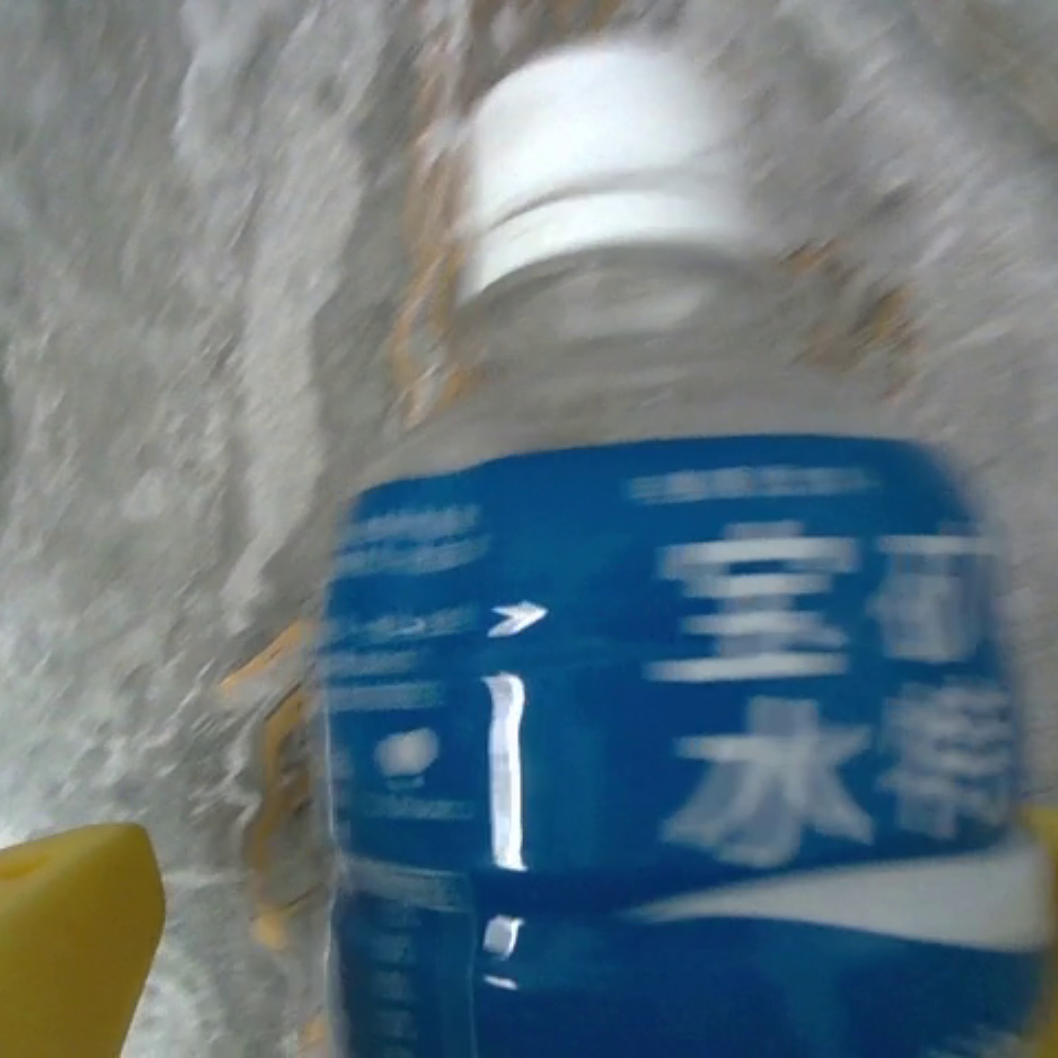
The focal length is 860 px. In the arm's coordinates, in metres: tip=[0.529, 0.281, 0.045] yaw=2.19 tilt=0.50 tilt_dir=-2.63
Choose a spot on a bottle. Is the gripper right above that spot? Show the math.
Bottle: pixel (686, 728)
Spot straight below the gripper: (565, 855)
Error right in the image ≈ 0.007 m
Error up in the image ≈ 0.020 m
Image right, in the arm's axes = (cos(yaw), sin(yaw)) = (cos(2.19), sin(2.19)) = (-0.580, 0.814)
Image up, in the arm's axes = (-sin(yaw), cos(yaw)) = (-0.814, -0.580)
Move = error right × image right + error up × image up = 0.007 × (-0.580, 0.814) + 0.020 × (-0.814, -0.580) = (-0.020, -0.006) m
New position = tip + move = (0.529, 0.281) + (-0.020, -0.006) = (0.509, 0.275) m
Distance to move = √((-0.020)² + (-0.006)²) = 0.021 m
Lined up (within 0.02 m)? 0.021 ≥ 0.02, so no
